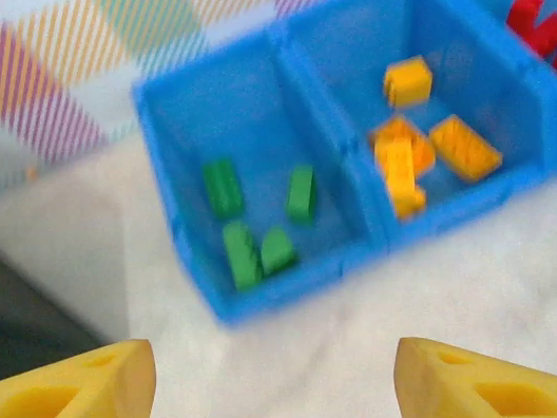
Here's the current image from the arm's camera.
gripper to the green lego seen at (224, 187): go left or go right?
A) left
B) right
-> A) left
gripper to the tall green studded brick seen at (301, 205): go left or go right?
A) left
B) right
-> B) right
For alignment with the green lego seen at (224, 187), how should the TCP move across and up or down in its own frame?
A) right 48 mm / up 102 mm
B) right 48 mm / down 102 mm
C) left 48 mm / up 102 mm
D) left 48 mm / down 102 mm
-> D) left 48 mm / down 102 mm
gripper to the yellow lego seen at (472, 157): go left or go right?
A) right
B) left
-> A) right
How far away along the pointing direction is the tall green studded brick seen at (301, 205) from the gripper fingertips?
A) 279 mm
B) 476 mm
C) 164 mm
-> A) 279 mm
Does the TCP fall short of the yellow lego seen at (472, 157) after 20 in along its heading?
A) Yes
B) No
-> B) No
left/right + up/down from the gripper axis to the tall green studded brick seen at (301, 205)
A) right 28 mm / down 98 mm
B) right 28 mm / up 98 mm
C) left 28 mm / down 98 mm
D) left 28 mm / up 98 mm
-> A) right 28 mm / down 98 mm
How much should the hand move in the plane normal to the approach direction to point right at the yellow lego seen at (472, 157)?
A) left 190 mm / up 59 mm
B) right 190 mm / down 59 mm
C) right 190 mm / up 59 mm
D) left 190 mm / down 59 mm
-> B) right 190 mm / down 59 mm
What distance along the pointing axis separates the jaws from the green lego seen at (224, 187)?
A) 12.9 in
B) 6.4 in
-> A) 12.9 in
